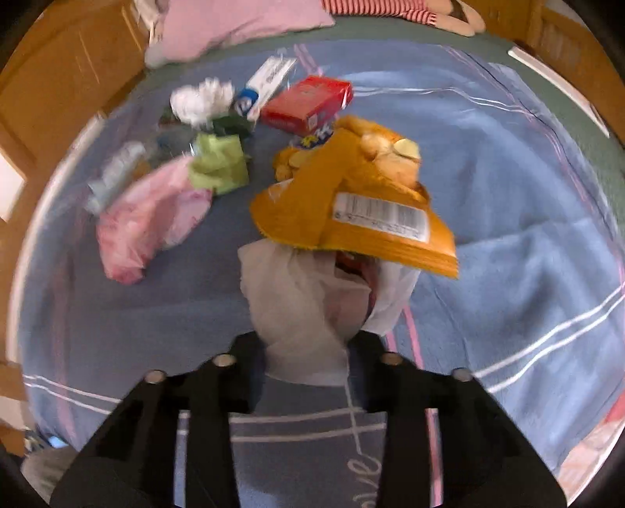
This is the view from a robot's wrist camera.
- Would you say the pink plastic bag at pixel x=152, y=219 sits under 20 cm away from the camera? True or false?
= true
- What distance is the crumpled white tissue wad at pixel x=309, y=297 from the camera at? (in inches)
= 3.5
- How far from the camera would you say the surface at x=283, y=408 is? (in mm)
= 116
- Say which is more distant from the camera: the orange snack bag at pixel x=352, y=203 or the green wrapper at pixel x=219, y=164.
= green wrapper
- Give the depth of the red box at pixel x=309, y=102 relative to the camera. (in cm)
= 19.7
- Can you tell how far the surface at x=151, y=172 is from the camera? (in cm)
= 13.1
